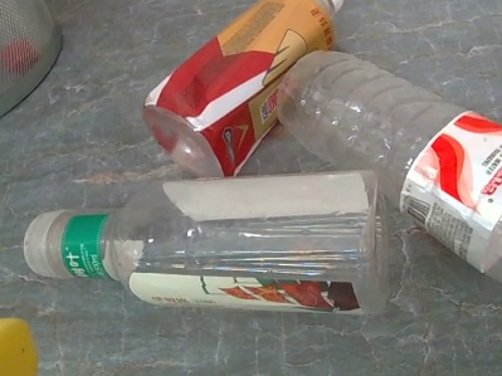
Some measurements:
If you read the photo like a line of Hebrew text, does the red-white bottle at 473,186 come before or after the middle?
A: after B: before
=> B
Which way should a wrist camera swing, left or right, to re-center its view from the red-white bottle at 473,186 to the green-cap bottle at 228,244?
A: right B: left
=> B
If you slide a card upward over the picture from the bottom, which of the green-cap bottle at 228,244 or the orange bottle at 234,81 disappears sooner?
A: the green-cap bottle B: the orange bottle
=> A
